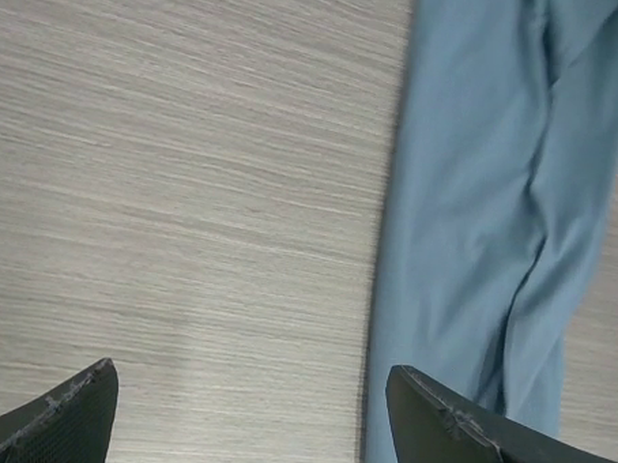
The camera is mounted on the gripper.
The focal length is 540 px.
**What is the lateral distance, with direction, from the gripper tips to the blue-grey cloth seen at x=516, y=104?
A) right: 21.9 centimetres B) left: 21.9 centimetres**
A

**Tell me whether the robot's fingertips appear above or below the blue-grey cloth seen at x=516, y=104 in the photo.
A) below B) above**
A

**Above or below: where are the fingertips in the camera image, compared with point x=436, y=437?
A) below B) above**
B

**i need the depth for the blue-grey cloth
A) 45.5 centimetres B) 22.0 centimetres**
A

